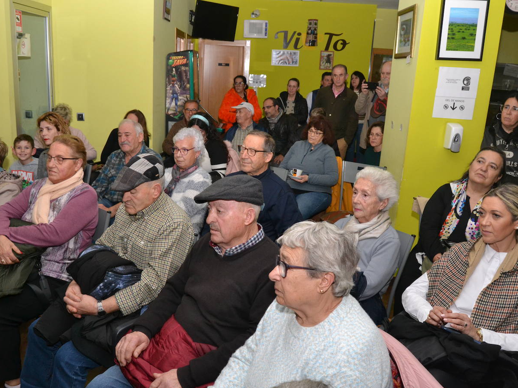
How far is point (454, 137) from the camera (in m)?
3.947
